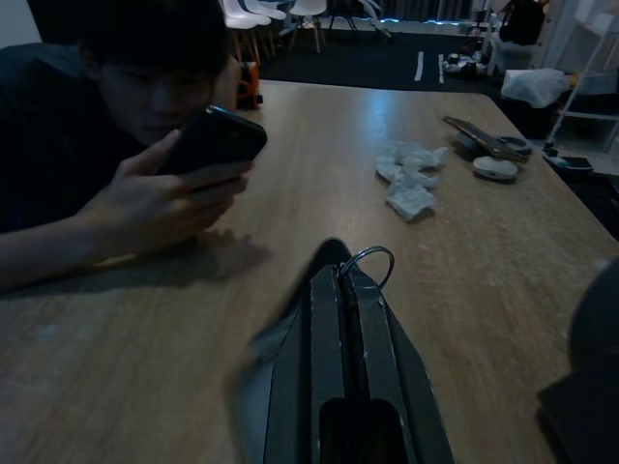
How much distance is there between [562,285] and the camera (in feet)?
1.26

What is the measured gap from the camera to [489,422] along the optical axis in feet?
0.88

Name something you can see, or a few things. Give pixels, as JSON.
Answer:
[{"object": "thin metal ring", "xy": [369, 264]}]

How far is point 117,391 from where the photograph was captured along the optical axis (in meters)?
0.29

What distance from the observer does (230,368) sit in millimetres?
301

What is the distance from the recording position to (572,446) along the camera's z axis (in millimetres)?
237

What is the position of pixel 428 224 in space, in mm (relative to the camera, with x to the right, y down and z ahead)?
(140, -13, 460)

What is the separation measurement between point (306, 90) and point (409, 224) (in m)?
0.53

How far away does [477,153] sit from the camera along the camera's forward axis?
61.5 centimetres

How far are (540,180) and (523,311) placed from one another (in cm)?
29.0

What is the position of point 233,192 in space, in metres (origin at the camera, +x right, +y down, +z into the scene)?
(-0.076, -0.043, 0.389)

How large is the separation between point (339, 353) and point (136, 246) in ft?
1.15

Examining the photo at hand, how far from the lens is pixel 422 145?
25.31 inches

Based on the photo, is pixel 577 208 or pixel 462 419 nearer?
pixel 462 419

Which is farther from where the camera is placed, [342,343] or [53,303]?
[53,303]

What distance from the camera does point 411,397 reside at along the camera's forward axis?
0.219 feet

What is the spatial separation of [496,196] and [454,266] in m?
0.18

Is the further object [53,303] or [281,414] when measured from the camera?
[53,303]
